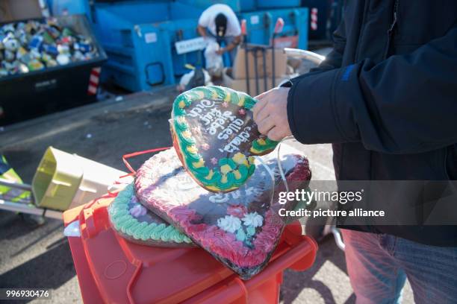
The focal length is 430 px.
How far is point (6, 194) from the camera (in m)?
2.63
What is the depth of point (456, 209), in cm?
154.6
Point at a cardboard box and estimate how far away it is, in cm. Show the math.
Location: (252, 87)
Endpoints: (222, 83), (288, 78)
Size in pixels = sqrt((288 - 222)**2 + (83 - 78)**2) = 66 px
Real size ~ 72.7 cm
Distance = focal length * real size / size in pixels = 430 * 72.7 / 66 = 473.7 cm
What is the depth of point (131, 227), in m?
1.62
